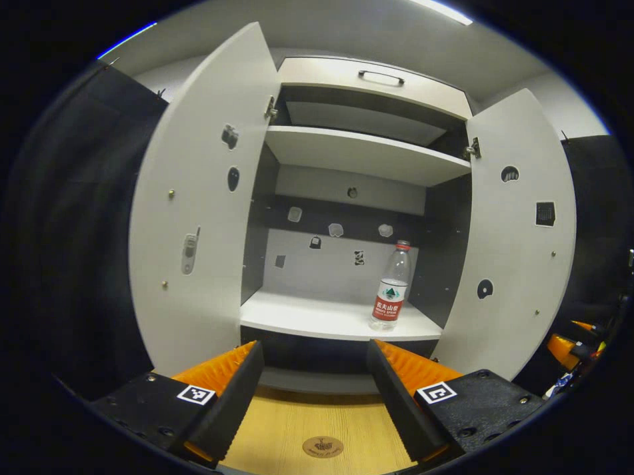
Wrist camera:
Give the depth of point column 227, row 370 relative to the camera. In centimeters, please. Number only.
9.0
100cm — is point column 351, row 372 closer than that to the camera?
Yes.
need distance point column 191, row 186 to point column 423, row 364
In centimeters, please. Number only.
26.1
